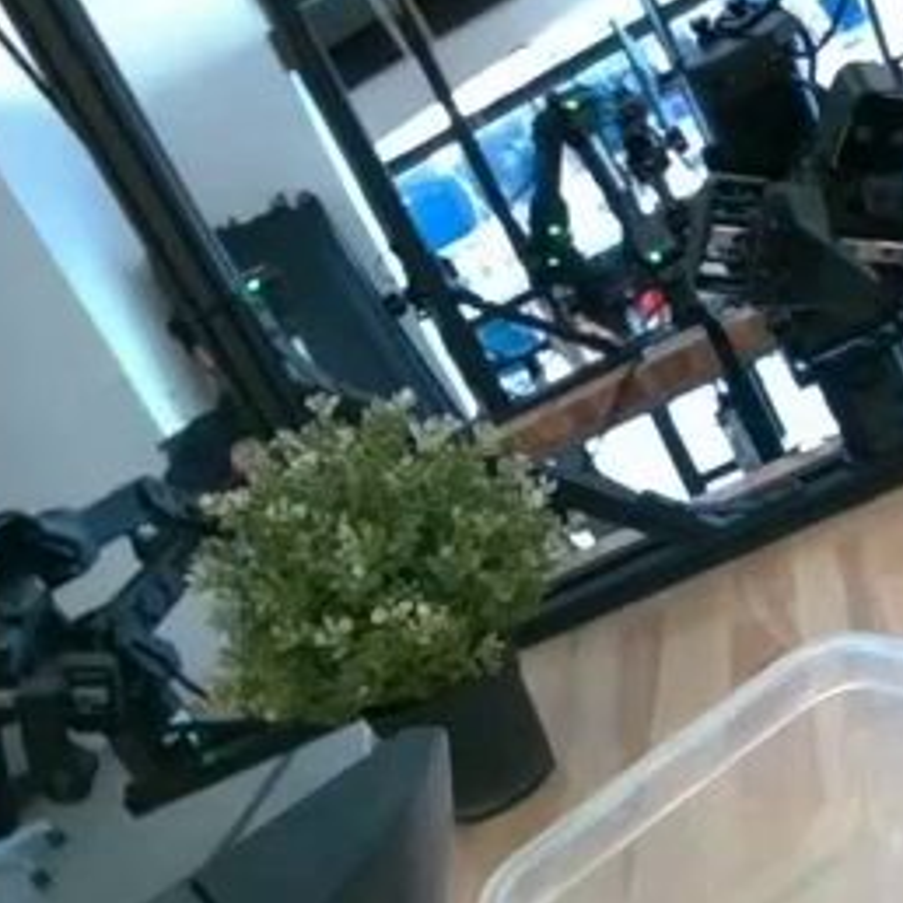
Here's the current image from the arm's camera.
Am I right that the plant is wider than 8 inches? Return a boolean.
false
Find the depth of the box. Answer in a sentence.
That's 16 inches.
For this image, determine the depth of the plant. Tell me briefly.
About 20 inches from the camera.
